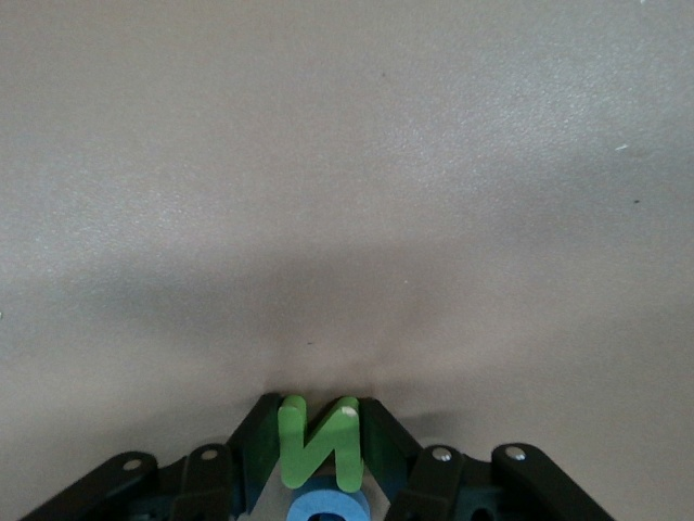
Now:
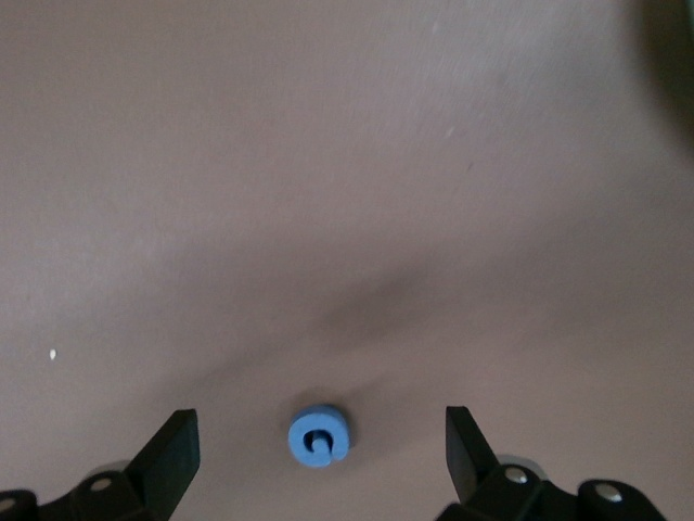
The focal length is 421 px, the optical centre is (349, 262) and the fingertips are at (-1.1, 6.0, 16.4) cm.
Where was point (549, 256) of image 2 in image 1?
out of view
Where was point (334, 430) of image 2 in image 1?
[347, 511]
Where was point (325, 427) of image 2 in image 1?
[335, 509]
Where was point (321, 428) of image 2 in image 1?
[330, 510]
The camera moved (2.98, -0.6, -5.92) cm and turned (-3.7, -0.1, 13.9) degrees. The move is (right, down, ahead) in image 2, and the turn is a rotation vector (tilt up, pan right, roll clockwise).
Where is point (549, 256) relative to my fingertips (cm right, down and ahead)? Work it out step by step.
In image 1: out of view, so can't triangulate
Depth ~ 20.3 cm
Right of the camera = (x - centre x) * depth / focal length = (549 - 349) * 20.3 / 421 = 9.6 cm
Down from the camera = (y - centre y) * depth / focal length = (256 - 262) * 20.3 / 421 = -0.3 cm
Offset = (right, down, depth) - fingertips = (9.6, -0.3, 20.3) - (-1.1, 6.0, 16.4) = (10.7, -6.3, 3.9) cm
If I closed now, would that point be between the fingertips? no
